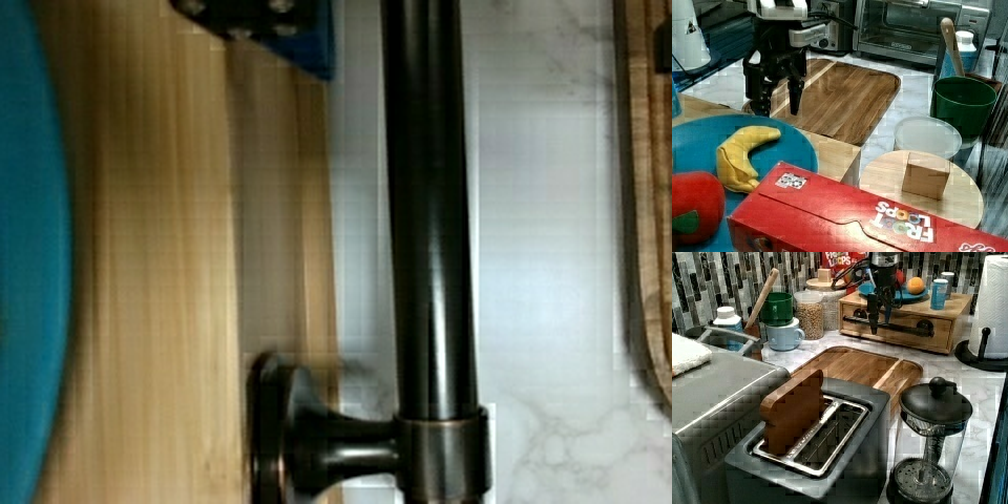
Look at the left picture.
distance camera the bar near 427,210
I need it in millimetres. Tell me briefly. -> In camera coordinates, the bar near 427,210 has a depth of 164 millimetres.
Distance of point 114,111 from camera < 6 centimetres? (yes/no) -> No.
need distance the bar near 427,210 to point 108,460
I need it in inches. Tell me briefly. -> Measured point to point, the bar near 427,210 and point 108,460 are 3.6 inches apart.
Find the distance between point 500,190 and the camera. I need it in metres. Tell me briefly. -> In this image, the depth of point 500,190 is roughly 0.249 metres.
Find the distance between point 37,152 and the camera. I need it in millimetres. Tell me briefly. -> The z-distance from the camera to point 37,152 is 114 millimetres.
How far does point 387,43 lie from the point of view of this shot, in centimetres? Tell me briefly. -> The distance between the lens and point 387,43 is 16.9 centimetres.
